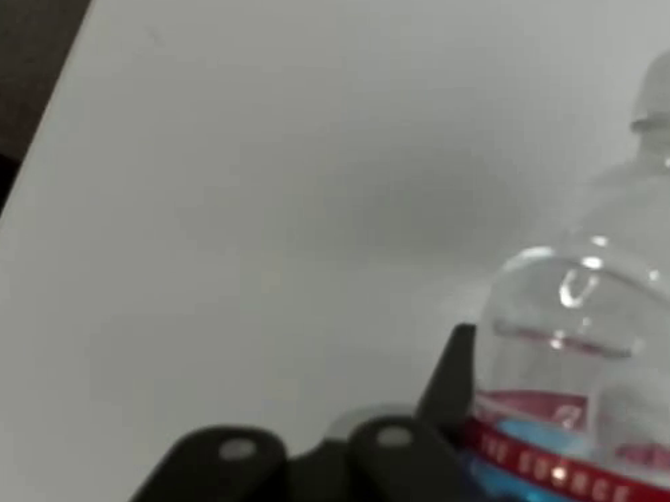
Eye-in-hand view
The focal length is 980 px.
**Which of pixel (421, 489) or pixel (52, 380) is the shorter distance from the camera?**
pixel (421, 489)

**If I'm looking through this camera, how far away is pixel (182, 453)? Answer in inches. No need to be exact.**
5

**Determine whether pixel (527, 360) is positioned farther from the camera than pixel (365, 155).**
nope

**What's the z-distance of pixel (73, 407) from the camera? Answer in inches. No need to be exact.**
9

**Give the depth of pixel (136, 16) relative to the camera. Answer in inches. No need to be exact.**
9

**What's the straight distance from pixel (365, 155) over to pixel (52, 380)? Answer in inches. No need to be exact.**
3

**Using depth, how far is pixel (182, 453) from pixel (527, 360)? Answer in inches. No need to be exact.**
2

